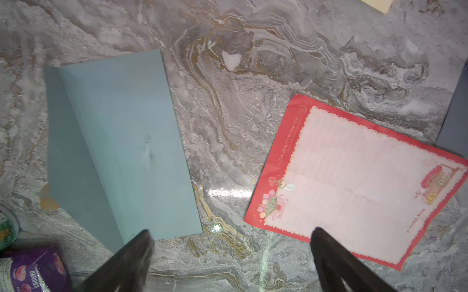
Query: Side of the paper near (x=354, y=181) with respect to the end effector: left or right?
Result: right
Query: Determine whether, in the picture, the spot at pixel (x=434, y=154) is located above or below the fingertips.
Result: above
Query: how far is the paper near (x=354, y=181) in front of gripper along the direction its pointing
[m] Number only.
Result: 0.108
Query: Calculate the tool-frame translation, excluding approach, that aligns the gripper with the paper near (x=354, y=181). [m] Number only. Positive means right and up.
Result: 0.161, -0.051
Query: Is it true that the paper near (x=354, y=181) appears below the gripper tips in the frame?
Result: no
